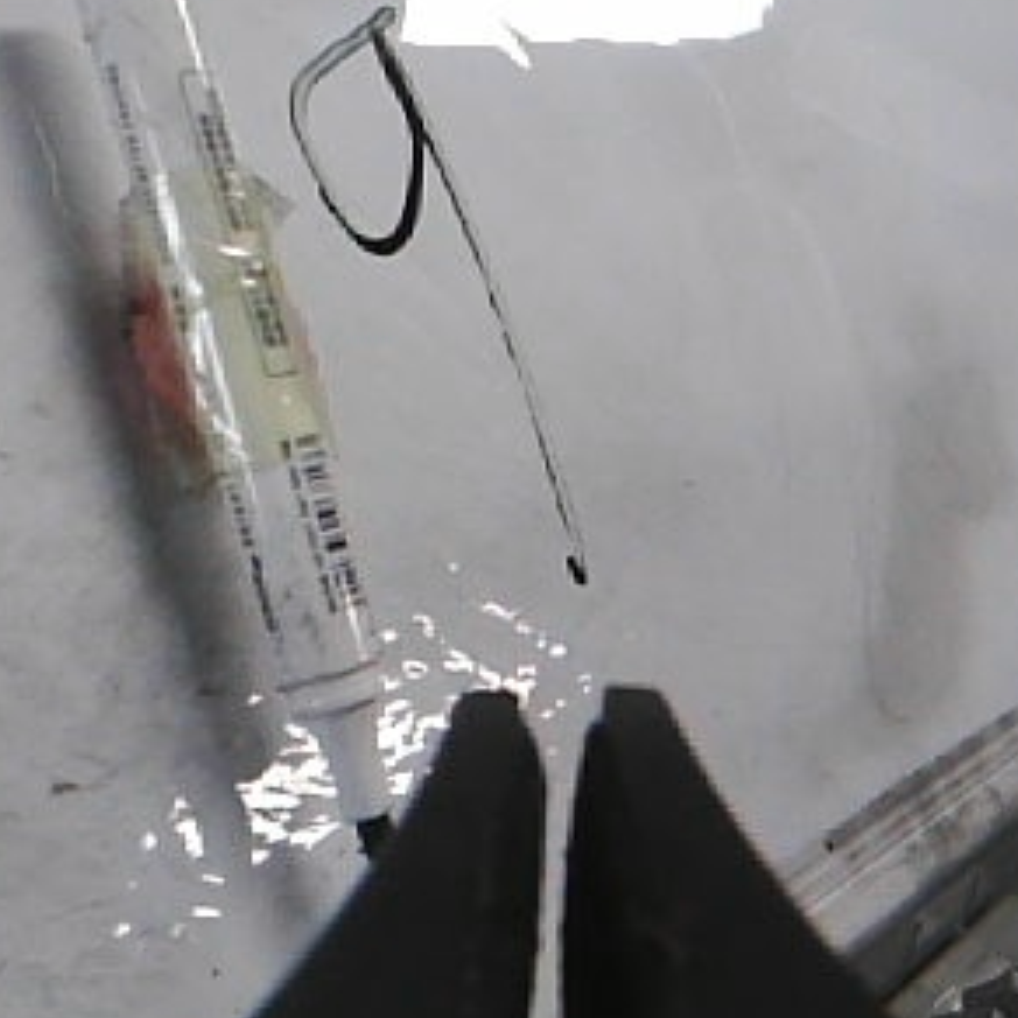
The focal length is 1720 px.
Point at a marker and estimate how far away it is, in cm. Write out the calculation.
Location: (222, 341)
Endpoints: (150, 399), (310, 347)
Span in pixels = sqrt((310 - 150)^2 + (399 - 347)^2) = 168 px
Actual span: about 2.3 cm
Distance from the camera = focal length * actual span / span in pixels = 1720 * 2.3 / 168 = 23.5 cm
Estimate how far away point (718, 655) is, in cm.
31.1
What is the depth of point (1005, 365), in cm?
44.2
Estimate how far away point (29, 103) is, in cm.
24.4
